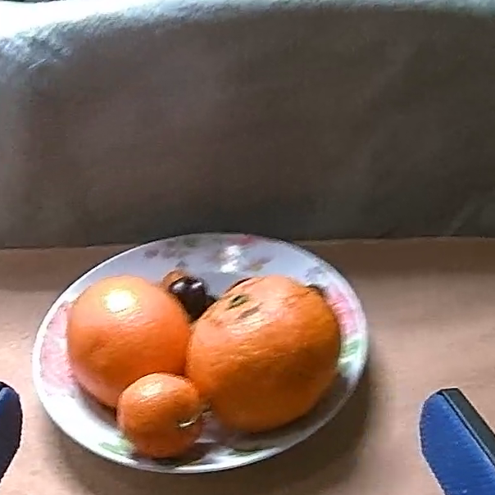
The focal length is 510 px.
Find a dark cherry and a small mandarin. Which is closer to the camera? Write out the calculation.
Dark cherry: pixel (190, 292), depth ~ 28.0 cm
Small mandarin: pixel (161, 416), depth ~ 19.7 cm
Comparison: 19.7 < 28.0
Closer to the camera: small mandarin
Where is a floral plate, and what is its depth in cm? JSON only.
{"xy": [51, 379], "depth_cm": 24.8}
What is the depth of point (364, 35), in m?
0.273
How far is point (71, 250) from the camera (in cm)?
36.5
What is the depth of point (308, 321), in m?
0.205
